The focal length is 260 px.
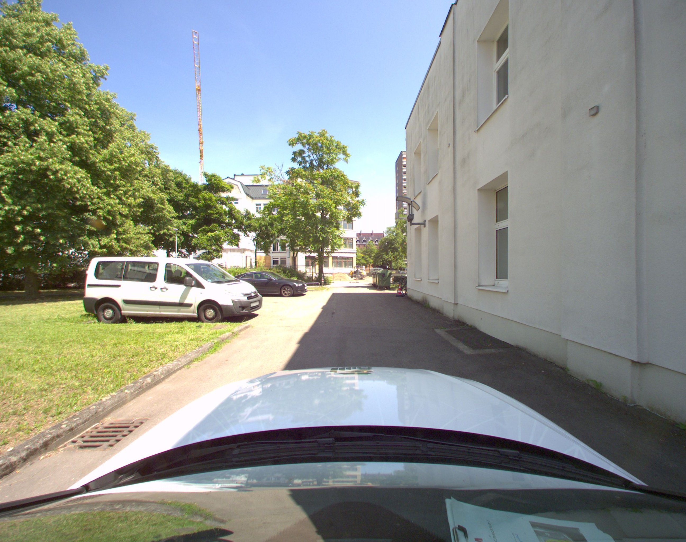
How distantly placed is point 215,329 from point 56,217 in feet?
36.1

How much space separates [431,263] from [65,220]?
15729mm

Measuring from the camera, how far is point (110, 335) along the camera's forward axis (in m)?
5.21

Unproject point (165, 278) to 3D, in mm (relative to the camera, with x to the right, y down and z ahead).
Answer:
(-5261, 266, 7406)

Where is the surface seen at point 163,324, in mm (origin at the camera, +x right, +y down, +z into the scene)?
(-4696, 1382, 6536)

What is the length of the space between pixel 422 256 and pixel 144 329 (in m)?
9.15

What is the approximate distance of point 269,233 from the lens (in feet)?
79.8

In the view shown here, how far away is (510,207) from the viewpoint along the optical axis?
479 cm

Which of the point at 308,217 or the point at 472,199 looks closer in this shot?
the point at 472,199

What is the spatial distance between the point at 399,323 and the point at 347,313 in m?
2.27

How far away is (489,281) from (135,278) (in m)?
9.67

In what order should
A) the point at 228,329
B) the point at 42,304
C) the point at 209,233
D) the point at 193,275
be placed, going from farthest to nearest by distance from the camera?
the point at 209,233
the point at 42,304
the point at 193,275
the point at 228,329

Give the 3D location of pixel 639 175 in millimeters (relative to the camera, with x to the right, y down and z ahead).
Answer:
(3051, -972, 2690)

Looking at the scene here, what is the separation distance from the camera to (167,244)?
836 inches

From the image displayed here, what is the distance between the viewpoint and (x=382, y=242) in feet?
215

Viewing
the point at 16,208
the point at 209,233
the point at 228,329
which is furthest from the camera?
the point at 209,233

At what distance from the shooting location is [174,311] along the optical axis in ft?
23.7

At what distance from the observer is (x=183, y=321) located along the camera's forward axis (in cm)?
673

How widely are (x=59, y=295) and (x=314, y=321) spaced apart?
57.9 ft

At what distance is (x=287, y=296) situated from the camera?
1361 cm

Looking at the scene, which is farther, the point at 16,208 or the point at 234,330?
the point at 16,208

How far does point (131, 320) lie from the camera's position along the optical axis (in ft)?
22.4

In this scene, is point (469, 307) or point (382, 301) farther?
point (382, 301)
